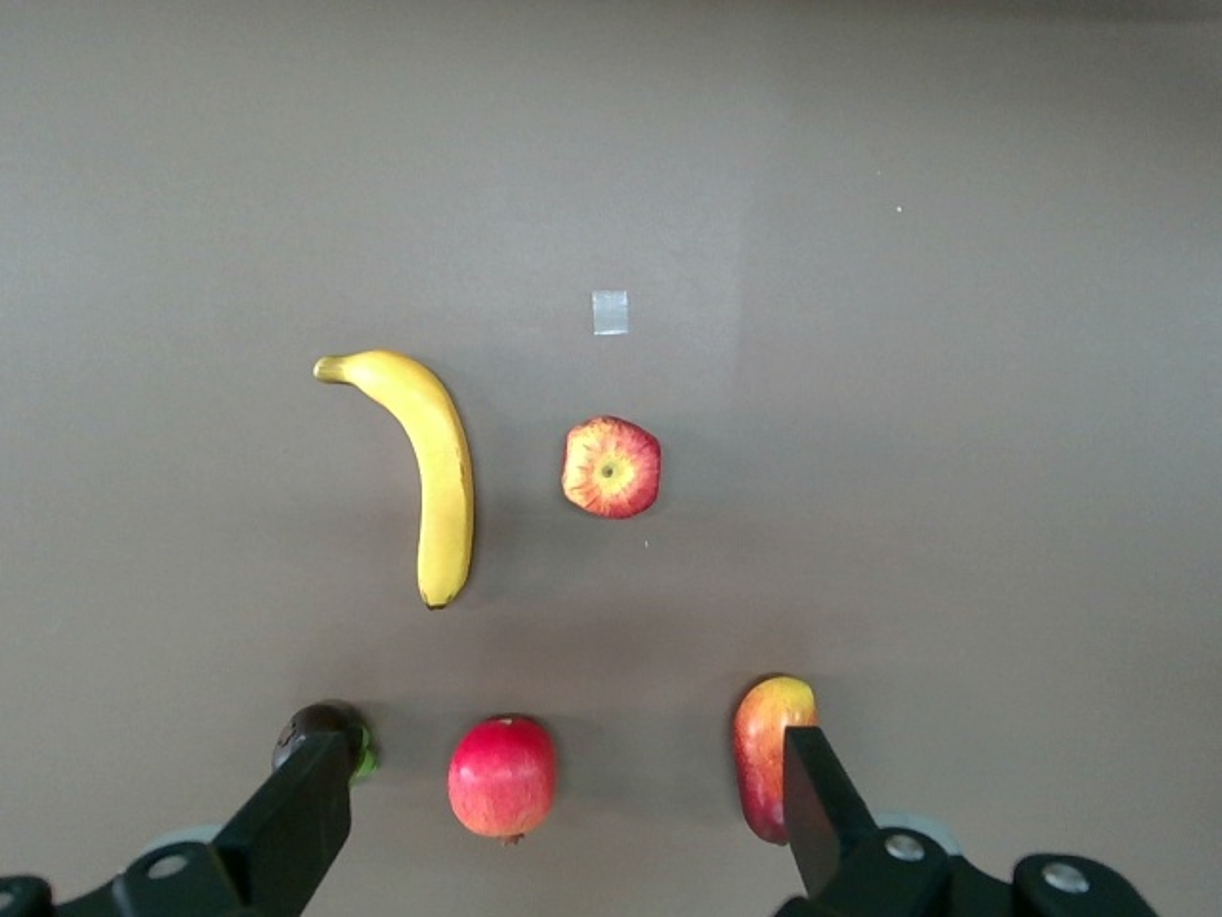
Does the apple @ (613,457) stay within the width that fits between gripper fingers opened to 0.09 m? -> Yes.
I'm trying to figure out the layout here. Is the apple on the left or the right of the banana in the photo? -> right
